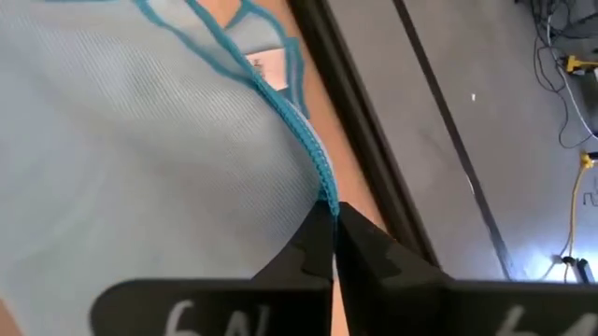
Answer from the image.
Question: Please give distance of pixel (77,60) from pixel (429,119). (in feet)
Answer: 5.1

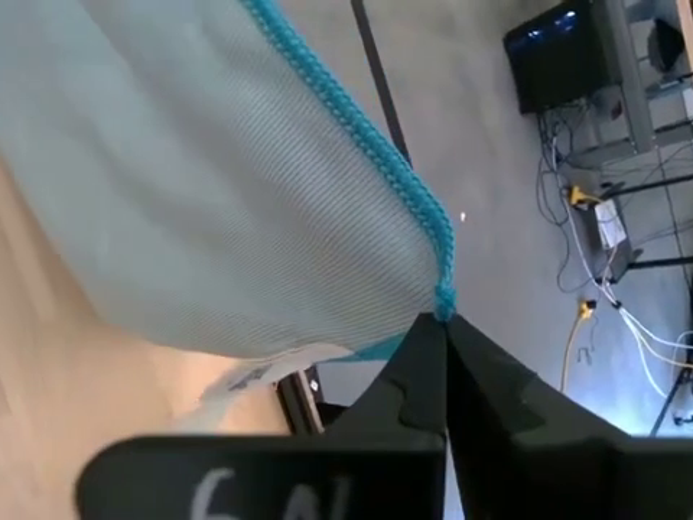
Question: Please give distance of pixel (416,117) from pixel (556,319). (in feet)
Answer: 4.7

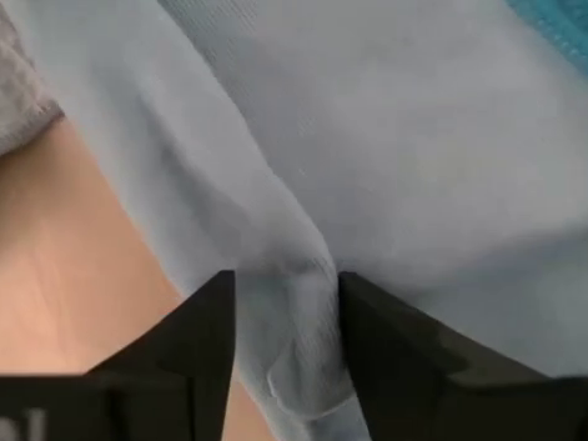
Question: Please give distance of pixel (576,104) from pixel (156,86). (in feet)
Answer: 0.3

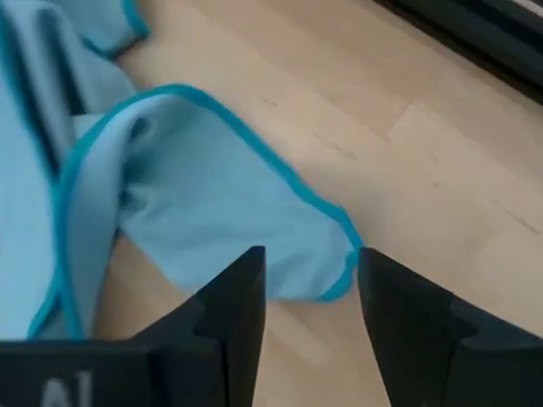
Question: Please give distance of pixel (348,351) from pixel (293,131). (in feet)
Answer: 0.3

